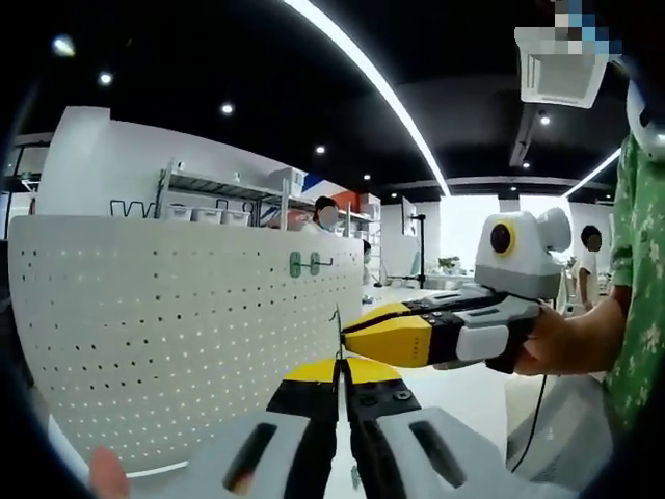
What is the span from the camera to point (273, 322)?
33.7 centimetres

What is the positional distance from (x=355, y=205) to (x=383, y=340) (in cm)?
508.5

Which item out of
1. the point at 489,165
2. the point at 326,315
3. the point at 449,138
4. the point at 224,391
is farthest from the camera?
the point at 489,165

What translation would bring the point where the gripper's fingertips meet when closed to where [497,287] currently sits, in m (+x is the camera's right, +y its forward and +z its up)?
(0.127, 0.014, 0.025)

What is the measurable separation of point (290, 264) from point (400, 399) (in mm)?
325

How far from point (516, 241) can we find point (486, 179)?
17.492 ft

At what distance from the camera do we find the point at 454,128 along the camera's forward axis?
2.603m

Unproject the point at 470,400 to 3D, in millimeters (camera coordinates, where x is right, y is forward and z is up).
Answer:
(308, 359, -339)

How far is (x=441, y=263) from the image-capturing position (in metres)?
3.890

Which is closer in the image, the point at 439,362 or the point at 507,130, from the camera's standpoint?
the point at 439,362

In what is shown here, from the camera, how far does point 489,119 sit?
2127 millimetres

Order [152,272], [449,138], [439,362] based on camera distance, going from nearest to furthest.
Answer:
[439,362]
[152,272]
[449,138]

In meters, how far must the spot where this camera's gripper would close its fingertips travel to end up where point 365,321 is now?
0.022

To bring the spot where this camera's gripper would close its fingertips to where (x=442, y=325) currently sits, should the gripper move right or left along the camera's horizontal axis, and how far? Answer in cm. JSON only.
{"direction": "right", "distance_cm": 5.8}

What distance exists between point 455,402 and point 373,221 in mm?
4568

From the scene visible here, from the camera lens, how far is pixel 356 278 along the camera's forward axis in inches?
21.90

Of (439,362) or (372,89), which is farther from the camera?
(372,89)

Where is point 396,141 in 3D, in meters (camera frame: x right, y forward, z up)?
(0.990, 3.294, 1.920)

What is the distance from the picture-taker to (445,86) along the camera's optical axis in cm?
176.4

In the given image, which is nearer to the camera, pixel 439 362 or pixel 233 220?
pixel 439 362

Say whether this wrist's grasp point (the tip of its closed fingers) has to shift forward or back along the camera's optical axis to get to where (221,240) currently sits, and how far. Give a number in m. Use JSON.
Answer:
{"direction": "forward", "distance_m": 0.139}

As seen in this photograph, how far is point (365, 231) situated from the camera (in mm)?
4778

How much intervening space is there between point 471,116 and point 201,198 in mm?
3795

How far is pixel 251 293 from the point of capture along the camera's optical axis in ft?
0.997

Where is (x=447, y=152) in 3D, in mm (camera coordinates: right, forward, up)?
(2025, 3397, 1904)

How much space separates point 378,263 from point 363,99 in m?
3.472

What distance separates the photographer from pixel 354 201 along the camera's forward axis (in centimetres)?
503.2
